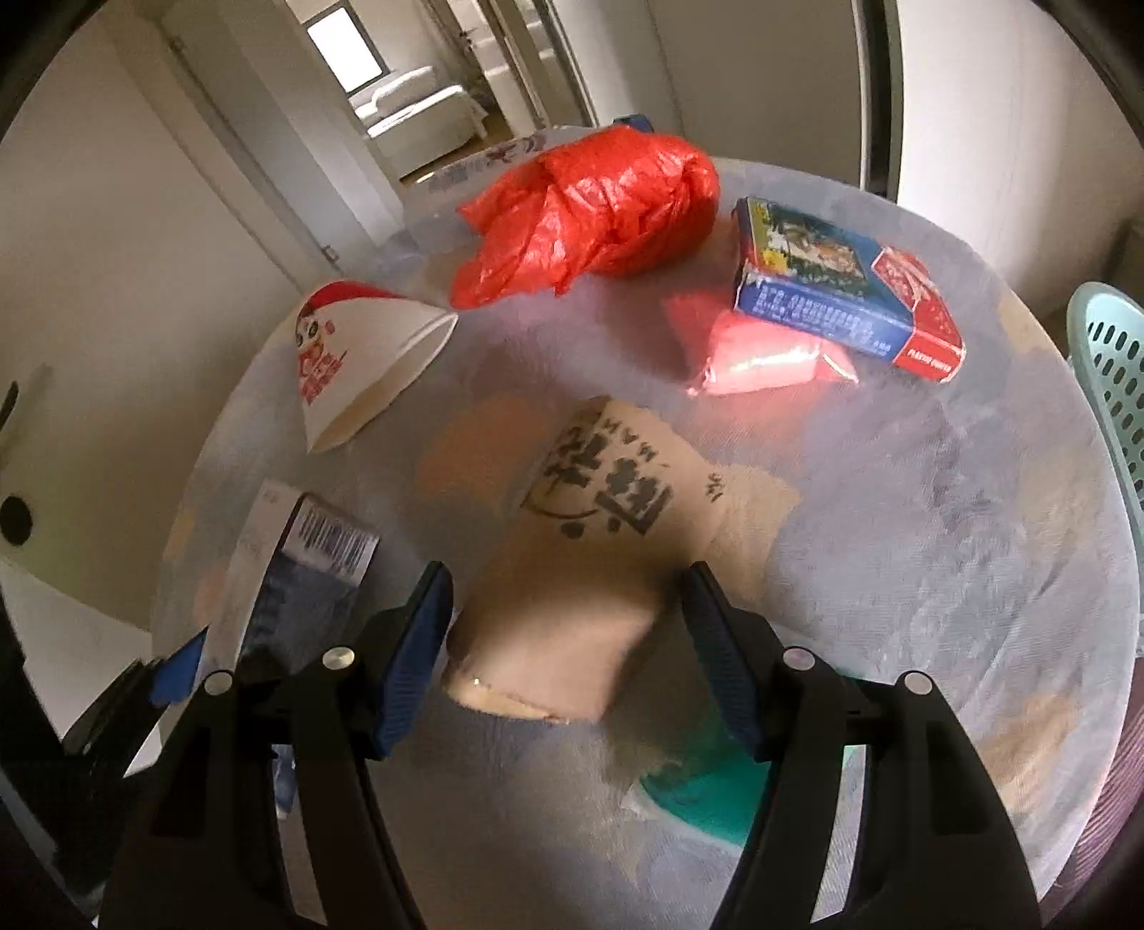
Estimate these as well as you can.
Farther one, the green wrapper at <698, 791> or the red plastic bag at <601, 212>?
The red plastic bag
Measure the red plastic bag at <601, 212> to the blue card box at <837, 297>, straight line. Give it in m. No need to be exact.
0.09 m
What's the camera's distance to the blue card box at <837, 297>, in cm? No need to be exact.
11 cm
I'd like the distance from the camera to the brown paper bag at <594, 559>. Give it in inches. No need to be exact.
4 in
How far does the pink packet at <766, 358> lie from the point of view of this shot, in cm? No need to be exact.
13 cm
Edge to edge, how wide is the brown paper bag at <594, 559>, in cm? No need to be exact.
4 cm
